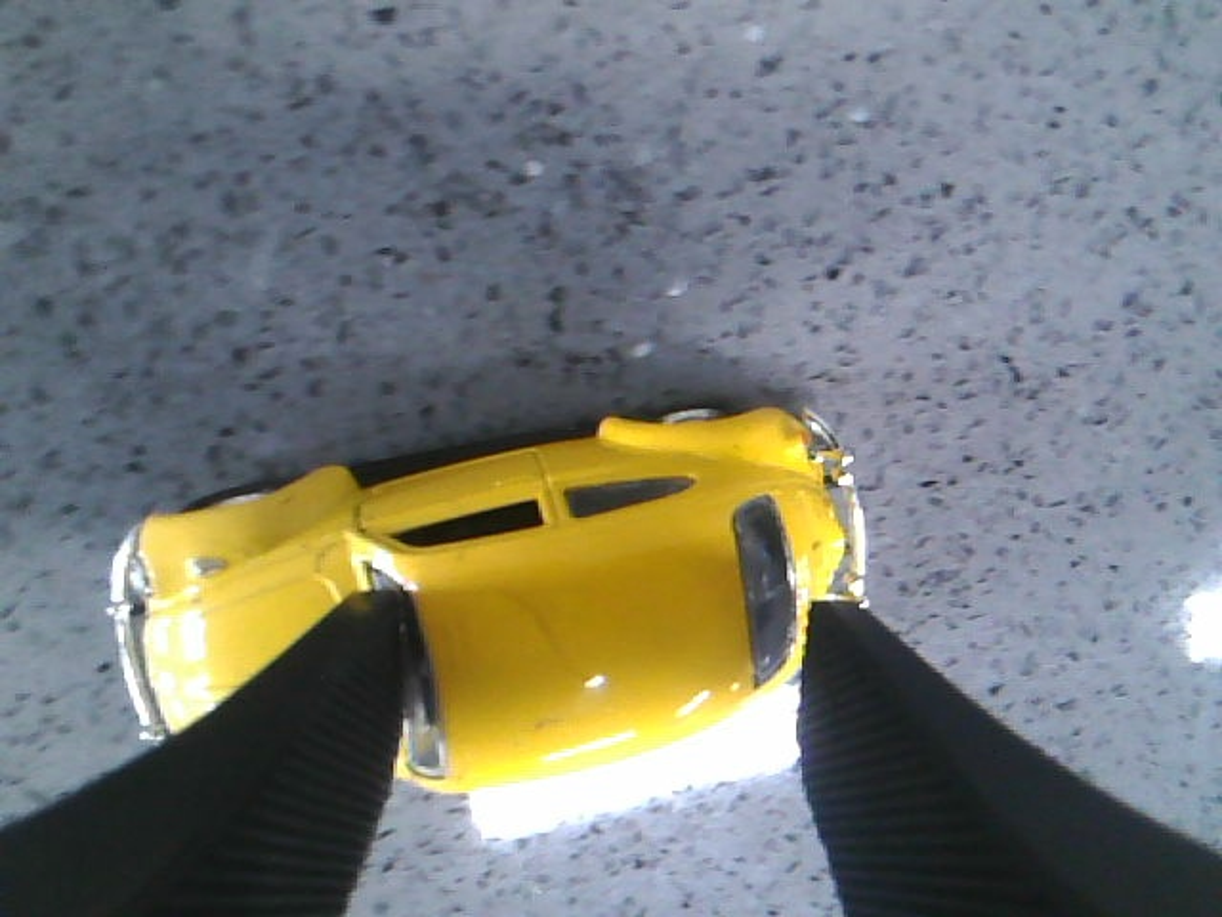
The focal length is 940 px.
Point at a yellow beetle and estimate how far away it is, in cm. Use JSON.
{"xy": [613, 583], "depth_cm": 11.3}
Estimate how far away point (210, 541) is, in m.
0.121
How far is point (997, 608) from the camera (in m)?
0.171
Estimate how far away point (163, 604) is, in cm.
11.9
